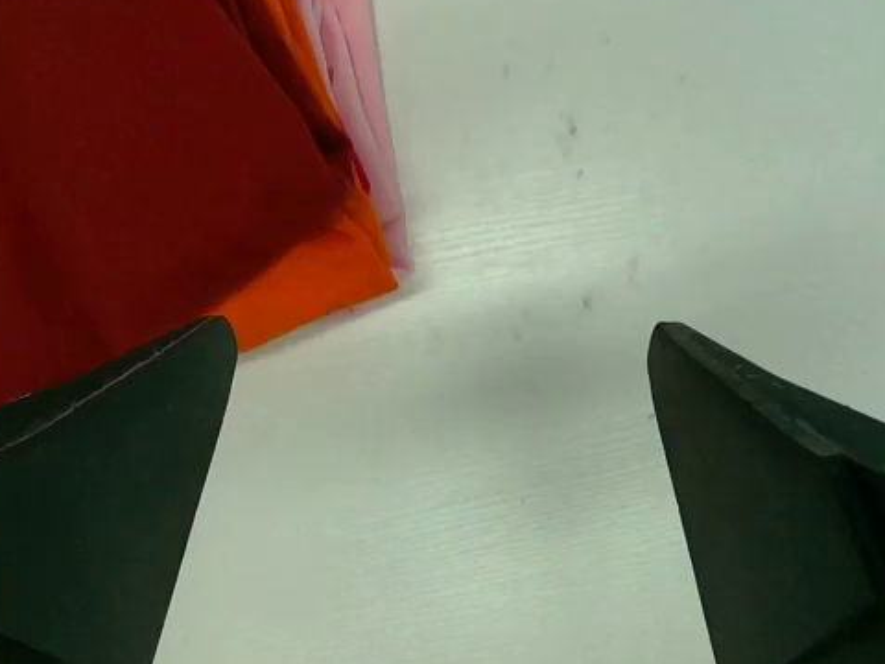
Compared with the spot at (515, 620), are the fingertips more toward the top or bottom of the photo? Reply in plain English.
The fingertips are closer to the top edge than the spot at (515, 620).
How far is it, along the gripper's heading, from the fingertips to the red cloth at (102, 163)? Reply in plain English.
Only counting the approach direction, the red cloth at (102, 163) is forward of the fingertip plane by 11 centimeters.
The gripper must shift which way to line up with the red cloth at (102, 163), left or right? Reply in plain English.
Measured against the claw, the red cloth at (102, 163) lies left.
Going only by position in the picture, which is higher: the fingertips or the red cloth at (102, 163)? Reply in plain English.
In the picture, the red cloth at (102, 163) appears higher than the fingertips.
